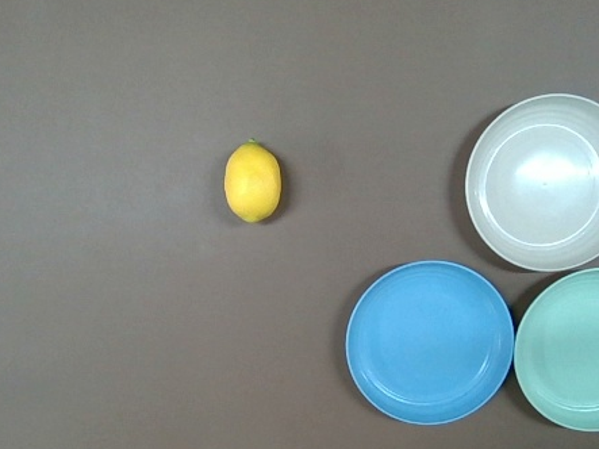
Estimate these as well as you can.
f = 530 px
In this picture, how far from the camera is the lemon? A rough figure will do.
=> 56 centimeters
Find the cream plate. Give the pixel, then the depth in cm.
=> x=553, y=181, 61 centimeters
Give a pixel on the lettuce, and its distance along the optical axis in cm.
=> I can't tell, because I don't see any lettuce.
